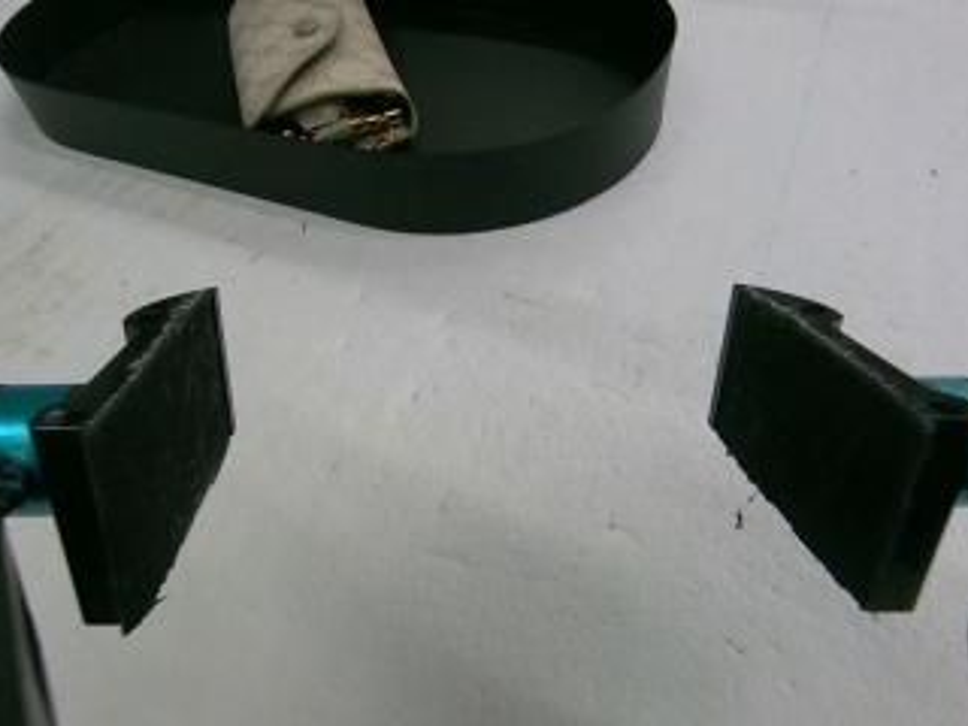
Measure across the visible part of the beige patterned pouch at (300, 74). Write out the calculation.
Actual size ≈ 5.9 cm
Edge pixels: (237, 74), (394, 74)
Apparent size = 394 - 237 = 157 px
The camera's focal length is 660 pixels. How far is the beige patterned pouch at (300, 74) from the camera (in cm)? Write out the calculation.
Distance from the camera = focal length × actual size / apparent size = 660 × 5.9 / 157 = 24.8 cm
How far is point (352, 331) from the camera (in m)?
0.190
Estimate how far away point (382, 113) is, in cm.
23.9
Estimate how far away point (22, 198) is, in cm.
25.7
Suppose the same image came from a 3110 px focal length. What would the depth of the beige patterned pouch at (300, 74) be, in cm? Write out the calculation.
Distance from the camera = focal length × actual size / apparent size = 3110 × 5.9 / 157 = 116.9 cm
